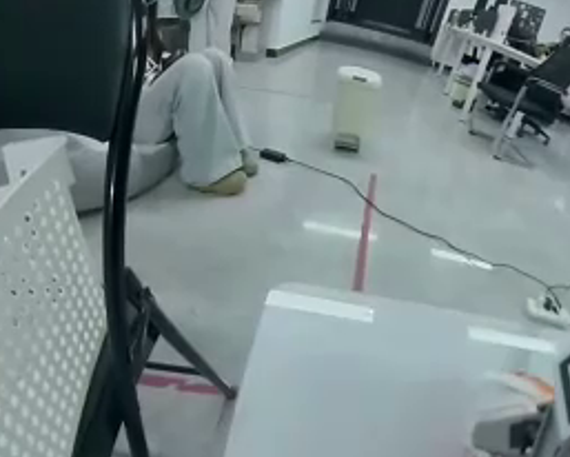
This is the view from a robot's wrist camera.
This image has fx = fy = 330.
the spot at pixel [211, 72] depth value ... 1.33 m
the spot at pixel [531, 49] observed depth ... 2.38 m
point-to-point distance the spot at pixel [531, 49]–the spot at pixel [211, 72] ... 2.63 m
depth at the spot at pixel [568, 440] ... 0.11 m
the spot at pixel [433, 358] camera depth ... 0.34 m
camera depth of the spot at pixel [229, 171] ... 1.44 m
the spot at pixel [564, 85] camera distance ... 1.84 m
